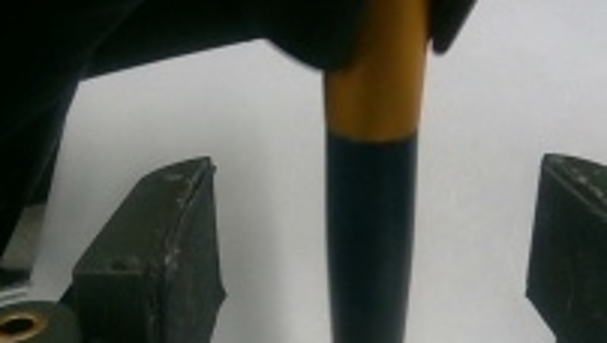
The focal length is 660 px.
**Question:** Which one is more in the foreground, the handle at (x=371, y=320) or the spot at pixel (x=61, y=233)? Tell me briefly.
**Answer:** Closer: the handle at (x=371, y=320)

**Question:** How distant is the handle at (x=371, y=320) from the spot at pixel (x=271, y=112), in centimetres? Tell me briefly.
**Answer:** Around 30.5 cm.

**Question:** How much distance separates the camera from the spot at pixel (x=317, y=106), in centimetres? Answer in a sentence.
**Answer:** The spot at pixel (x=317, y=106) sits about 37.9 cm away.

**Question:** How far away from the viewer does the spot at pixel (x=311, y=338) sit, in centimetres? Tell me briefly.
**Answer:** Roughly 24.5 cm from the viewpoint.

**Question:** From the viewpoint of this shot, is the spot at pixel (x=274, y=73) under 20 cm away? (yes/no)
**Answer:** no

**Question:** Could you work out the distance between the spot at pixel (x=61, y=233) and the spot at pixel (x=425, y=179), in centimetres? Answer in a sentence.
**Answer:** That's roughly 17.8 cm.

